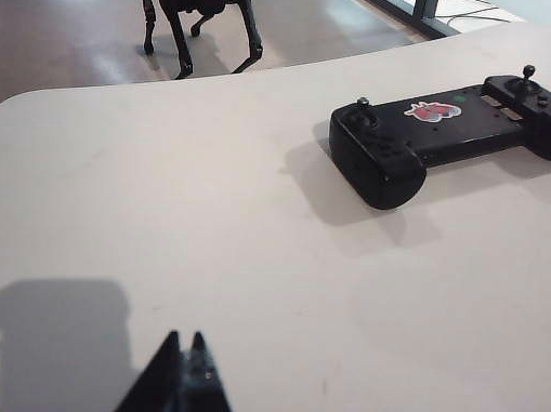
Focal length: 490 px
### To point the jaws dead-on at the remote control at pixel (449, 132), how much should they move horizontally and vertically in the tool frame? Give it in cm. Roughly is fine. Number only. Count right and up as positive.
(+20, -11)

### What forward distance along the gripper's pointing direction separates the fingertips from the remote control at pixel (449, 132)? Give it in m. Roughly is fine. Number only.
0.32

